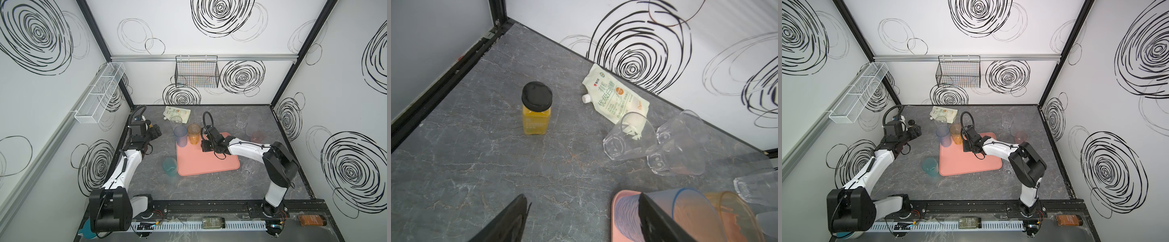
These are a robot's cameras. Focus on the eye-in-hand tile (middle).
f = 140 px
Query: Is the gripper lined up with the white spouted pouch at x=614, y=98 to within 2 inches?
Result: No
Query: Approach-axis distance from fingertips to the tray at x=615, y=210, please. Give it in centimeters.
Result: Approx. 10.1 centimeters.
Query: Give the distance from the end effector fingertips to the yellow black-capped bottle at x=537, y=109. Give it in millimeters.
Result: My estimate: 138 millimeters.
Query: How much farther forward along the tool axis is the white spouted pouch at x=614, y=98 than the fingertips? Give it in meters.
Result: Roughly 0.310 meters ahead of the tips.
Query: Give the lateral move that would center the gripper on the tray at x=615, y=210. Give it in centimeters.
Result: Estimate: 6.4 centimeters right.
